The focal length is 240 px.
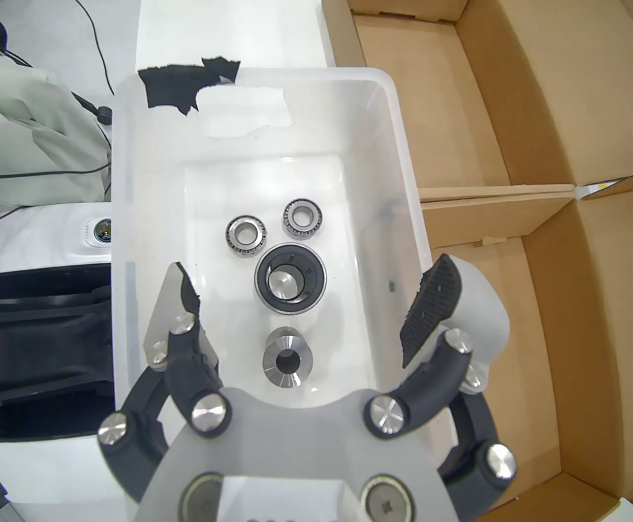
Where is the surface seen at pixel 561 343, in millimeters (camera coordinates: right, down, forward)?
(277, 102, 233)

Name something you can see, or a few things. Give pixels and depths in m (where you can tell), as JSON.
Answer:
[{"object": "metal collar", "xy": [289, 356], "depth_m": 0.175}, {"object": "large black-ringed bearing", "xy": [291, 284]}]

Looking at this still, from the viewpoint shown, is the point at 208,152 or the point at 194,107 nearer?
the point at 194,107

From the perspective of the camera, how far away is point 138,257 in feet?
0.482

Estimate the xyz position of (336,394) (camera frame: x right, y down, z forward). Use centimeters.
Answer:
(2.6, 13.7, 22.0)

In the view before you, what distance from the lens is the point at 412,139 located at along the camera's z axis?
271 millimetres

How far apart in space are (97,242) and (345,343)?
0.479m

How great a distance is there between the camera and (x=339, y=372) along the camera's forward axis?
22.4cm

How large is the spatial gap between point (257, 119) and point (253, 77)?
0.105 m

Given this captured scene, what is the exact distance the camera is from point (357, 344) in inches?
9.05

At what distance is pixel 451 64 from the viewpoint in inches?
11.87

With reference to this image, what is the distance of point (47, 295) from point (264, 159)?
0.654 m

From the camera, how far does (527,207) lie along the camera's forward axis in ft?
0.692

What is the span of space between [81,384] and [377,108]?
2.288 ft

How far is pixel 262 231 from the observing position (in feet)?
0.736

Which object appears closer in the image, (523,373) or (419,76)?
(523,373)

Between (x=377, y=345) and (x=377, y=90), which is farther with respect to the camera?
(x=377, y=345)

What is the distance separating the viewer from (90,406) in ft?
1.422
